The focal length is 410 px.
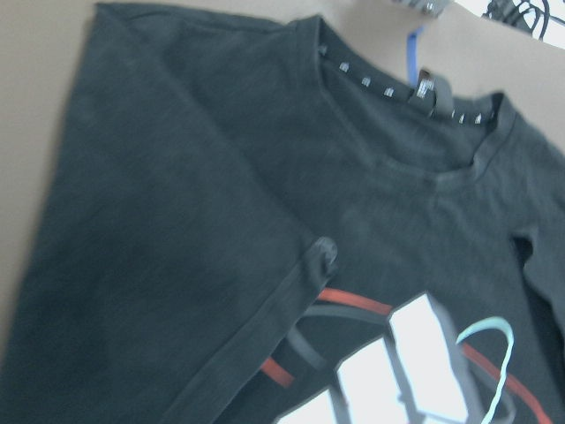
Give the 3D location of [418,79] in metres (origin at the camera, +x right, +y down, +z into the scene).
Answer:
(0.114, -0.113, 0.345)

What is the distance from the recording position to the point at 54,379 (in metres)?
0.191

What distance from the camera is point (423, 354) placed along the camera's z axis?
271 millimetres

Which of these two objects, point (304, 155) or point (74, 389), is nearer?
point (74, 389)

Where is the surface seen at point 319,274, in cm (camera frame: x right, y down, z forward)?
(2.3, 3.7, 25.6)

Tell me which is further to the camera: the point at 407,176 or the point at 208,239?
the point at 407,176

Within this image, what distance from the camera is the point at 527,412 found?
0.288 meters

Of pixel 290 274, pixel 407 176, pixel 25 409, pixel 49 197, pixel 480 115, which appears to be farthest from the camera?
pixel 480 115

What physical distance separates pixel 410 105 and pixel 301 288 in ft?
0.572

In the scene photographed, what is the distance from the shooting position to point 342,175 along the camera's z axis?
28.7 centimetres

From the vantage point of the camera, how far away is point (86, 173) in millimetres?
220

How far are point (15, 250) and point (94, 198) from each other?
4.4 centimetres

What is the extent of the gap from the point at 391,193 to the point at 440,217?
0.046 m

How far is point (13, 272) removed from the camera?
198 mm

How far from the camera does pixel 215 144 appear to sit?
10.14 inches

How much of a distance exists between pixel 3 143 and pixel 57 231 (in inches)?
2.16

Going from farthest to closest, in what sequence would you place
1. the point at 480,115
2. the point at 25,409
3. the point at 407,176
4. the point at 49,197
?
the point at 480,115 > the point at 407,176 > the point at 49,197 > the point at 25,409

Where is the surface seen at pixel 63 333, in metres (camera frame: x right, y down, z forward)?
(-0.106, 0.057, 0.198)

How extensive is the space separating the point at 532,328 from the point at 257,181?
244 mm

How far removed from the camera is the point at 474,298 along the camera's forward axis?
0.304 m

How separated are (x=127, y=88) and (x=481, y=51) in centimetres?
32.8

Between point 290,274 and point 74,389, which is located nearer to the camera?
point 74,389

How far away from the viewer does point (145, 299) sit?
216 mm
